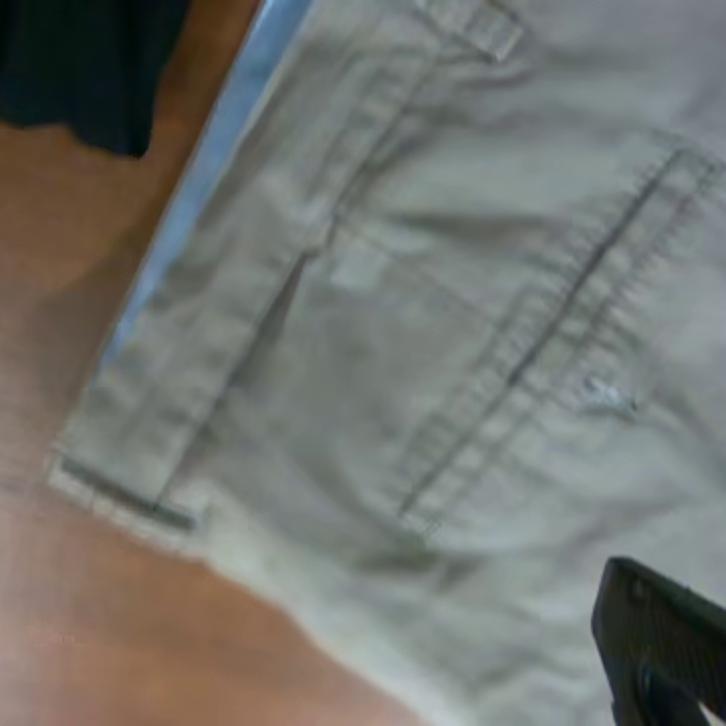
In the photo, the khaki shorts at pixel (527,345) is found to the right of the gripper.
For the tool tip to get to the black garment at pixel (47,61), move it 71 mm to the left, 68 mm up and 146 mm forward.
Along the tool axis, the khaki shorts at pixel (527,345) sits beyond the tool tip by 127 mm.
